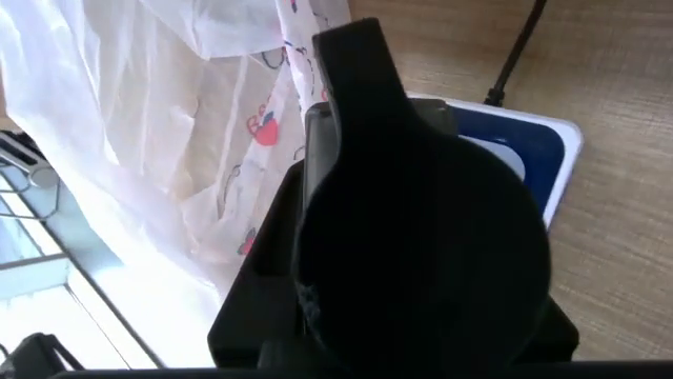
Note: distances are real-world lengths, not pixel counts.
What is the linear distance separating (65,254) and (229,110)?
278.6cm

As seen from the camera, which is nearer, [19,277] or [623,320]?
[623,320]

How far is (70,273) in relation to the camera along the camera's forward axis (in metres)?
2.38

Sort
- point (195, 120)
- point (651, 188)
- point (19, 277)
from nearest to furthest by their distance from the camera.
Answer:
1. point (651, 188)
2. point (195, 120)
3. point (19, 277)

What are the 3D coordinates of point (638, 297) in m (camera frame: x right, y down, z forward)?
(0.149, 0.054, 0.168)

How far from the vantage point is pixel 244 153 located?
0.32 meters

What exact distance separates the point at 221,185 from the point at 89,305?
2.57 m

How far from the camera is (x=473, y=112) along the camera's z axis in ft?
0.48

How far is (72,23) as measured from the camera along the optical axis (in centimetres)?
22.1

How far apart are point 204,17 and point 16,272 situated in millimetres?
2826

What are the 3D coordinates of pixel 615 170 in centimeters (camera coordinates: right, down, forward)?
(13.9, -0.9, 17.1)

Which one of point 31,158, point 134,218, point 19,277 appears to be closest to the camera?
point 134,218

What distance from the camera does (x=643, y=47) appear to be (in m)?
0.16

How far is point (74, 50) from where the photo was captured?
0.742 ft

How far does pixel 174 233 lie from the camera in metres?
0.27

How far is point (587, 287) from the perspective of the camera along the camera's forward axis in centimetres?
17.9

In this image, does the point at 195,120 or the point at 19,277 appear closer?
the point at 195,120

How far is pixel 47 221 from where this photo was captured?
8.449ft

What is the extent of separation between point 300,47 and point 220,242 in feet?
0.69

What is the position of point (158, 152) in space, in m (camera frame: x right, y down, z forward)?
(-0.176, -0.036, 0.341)

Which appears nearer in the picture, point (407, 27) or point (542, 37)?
point (542, 37)

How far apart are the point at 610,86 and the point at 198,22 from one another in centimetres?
29.7

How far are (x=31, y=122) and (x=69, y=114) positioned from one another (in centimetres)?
2.2
